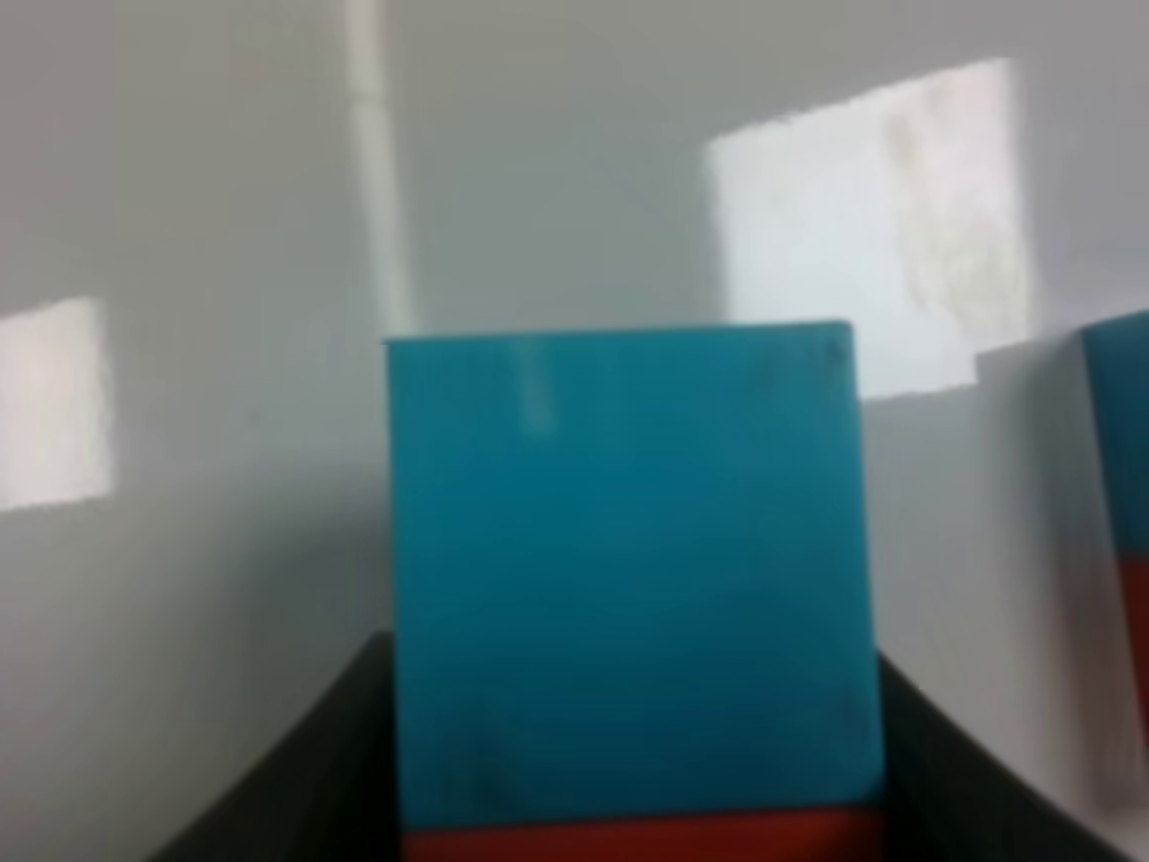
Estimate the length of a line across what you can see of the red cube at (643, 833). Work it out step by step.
True span ~ 4.4 cm
Edge pixels: (408, 833), (880, 833)
Span in the image = 880 - 408 = 472 px
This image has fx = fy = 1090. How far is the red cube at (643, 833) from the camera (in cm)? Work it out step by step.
Depth = focal length * true span / span in the image = 1090 * 4.4 / 472 = 10.2 cm
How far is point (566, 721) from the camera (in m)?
0.102
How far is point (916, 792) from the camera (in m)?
0.108
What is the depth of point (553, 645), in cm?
10.3
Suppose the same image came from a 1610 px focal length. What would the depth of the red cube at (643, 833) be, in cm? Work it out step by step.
Depth = focal length * true span / span in the image = 1610 * 4.4 / 472 = 15.0 cm
